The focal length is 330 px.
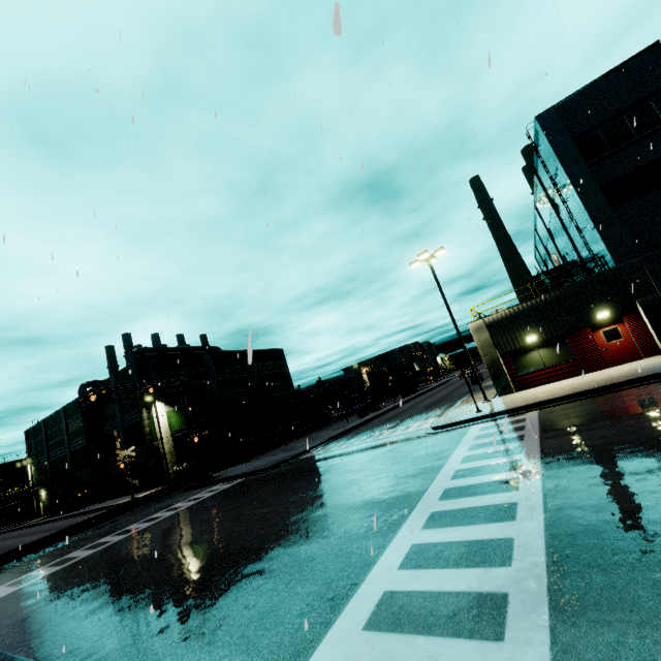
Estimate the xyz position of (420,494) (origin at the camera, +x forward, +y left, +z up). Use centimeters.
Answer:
(901, -246, -446)

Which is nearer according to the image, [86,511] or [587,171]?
[587,171]

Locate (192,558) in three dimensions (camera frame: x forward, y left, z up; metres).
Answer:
(9.93, 4.14, -6.84)

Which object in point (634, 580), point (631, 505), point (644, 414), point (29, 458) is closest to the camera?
point (634, 580)

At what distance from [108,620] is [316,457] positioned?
15.6 m

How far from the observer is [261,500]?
1469 cm

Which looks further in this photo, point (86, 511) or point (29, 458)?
point (29, 458)

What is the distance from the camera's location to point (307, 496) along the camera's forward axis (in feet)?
42.0

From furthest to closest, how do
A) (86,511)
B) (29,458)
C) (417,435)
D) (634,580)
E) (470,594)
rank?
1. (29,458)
2. (86,511)
3. (417,435)
4. (470,594)
5. (634,580)

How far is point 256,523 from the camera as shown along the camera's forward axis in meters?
11.4

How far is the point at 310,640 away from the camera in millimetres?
4680

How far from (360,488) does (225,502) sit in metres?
9.08

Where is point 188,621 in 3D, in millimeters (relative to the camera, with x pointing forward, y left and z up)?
(6328, 2719, -5567)

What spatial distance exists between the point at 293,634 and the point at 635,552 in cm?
487

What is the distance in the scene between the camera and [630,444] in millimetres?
7750

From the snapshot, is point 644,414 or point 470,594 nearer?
point 470,594

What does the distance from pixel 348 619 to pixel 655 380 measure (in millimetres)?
14656

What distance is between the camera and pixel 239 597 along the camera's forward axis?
21.7ft

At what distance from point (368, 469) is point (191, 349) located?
37.8 metres

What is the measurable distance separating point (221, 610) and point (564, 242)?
33883mm

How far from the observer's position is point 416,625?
431 centimetres

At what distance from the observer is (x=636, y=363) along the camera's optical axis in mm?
16562

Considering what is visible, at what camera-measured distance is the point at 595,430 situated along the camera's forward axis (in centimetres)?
954
